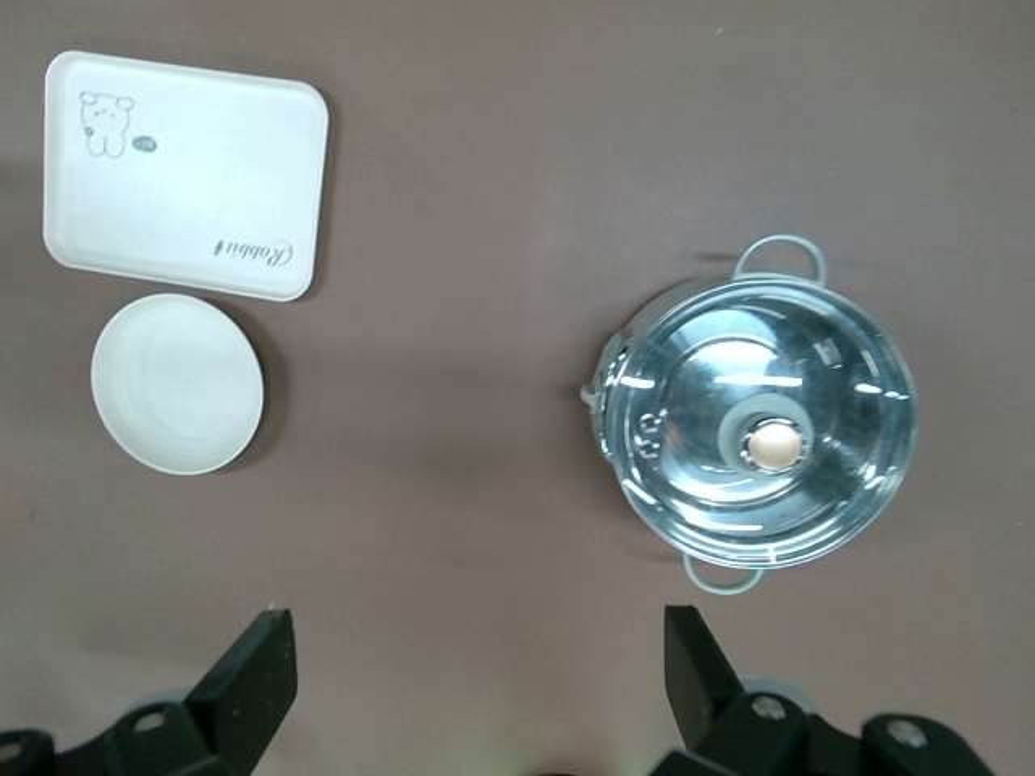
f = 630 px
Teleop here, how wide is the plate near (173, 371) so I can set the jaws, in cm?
Something like 19.7 centimetres.
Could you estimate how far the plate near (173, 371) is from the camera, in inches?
27.5 inches from the camera.
